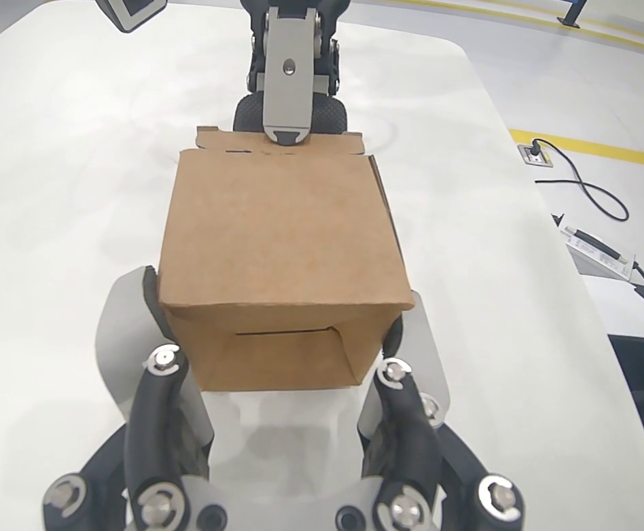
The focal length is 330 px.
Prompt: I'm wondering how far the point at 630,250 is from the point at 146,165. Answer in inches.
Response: 54.9

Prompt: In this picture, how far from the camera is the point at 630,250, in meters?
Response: 1.082

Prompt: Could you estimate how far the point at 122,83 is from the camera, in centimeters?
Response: 30.9

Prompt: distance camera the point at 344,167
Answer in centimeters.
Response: 14.1

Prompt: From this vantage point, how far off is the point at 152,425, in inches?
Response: 2.6

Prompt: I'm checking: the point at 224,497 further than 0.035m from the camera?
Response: Yes

